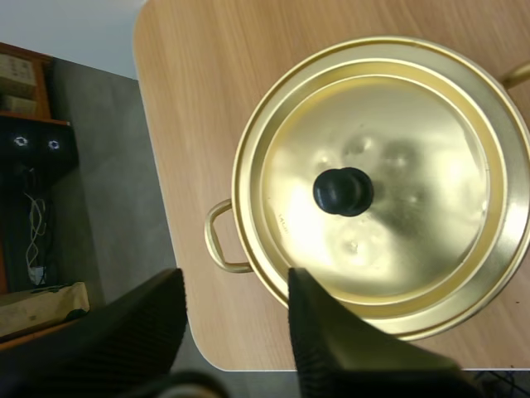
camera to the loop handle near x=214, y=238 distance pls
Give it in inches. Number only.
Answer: 9.0
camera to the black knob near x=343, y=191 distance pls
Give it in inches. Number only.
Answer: 6.3
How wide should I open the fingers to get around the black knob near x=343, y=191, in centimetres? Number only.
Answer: 3.4
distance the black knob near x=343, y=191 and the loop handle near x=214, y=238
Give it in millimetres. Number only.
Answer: 106
